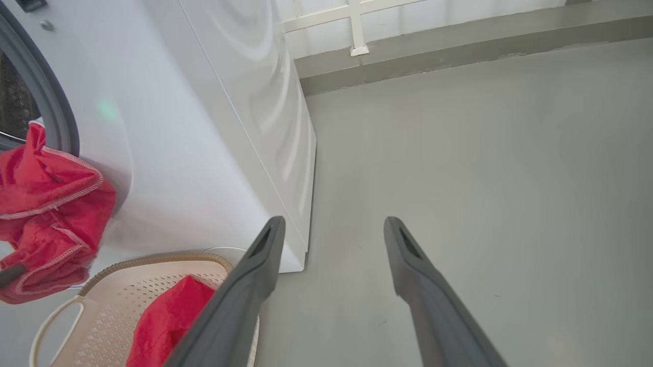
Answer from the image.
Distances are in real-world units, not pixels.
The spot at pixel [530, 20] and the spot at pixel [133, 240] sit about 57 inches from each other.
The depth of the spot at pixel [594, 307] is 14 inches.
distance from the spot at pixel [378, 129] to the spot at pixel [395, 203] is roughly 12 inches
